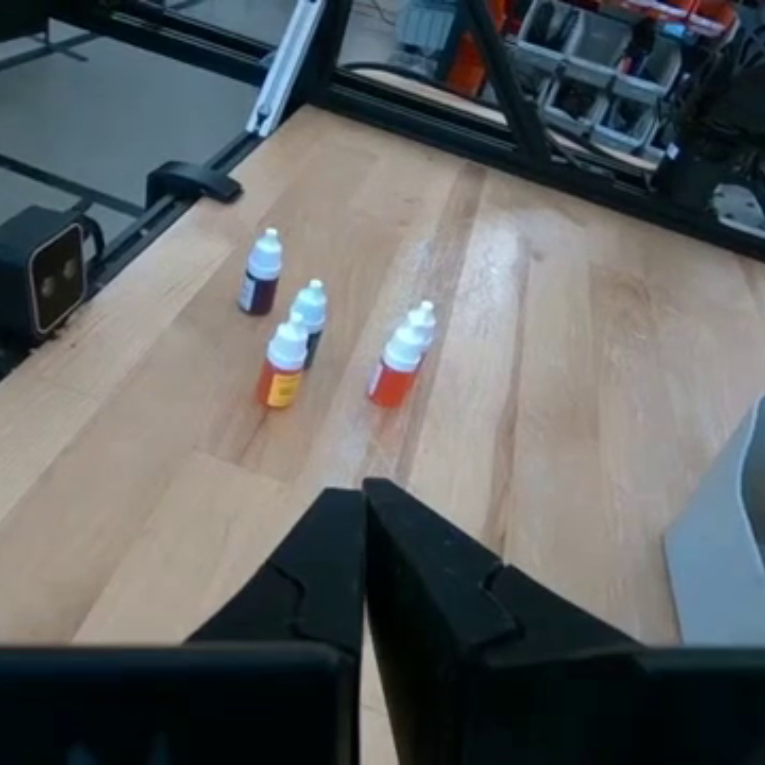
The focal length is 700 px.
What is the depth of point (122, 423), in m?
0.302
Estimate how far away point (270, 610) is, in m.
0.065
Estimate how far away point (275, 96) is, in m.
0.584
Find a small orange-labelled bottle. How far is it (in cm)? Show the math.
Location: (398, 368)
Edges: (382, 403), (416, 328)
Size in pixels = √((416 − 382)² + (403 − 328)²) = 82 px
True size ≈ 4.2 cm
Distance from the camera = focal length × true size / size in pixels = 700 × 4.2 / 82 = 35.9 cm
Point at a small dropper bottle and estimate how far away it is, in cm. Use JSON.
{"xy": [313, 298], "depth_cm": 33.4}
